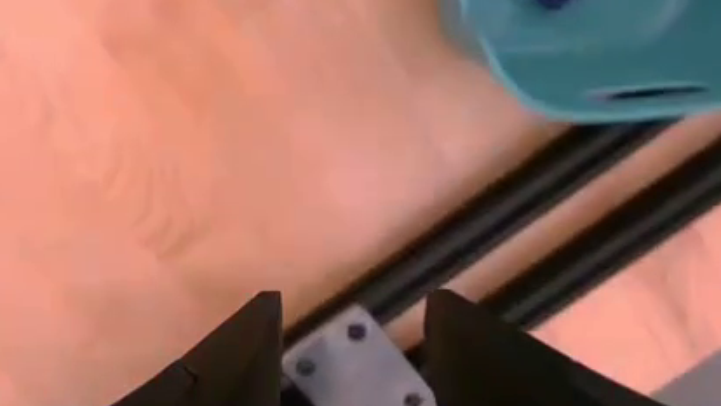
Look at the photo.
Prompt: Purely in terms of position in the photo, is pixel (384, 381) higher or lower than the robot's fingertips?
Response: Lower

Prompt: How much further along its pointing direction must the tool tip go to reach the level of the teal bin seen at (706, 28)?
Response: 15 centimetres

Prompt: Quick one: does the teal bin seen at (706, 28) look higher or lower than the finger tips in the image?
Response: Higher

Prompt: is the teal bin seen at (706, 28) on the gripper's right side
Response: Yep

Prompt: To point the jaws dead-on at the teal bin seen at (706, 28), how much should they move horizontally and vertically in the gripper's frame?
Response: 16 centimetres to the right, 5 centimetres up

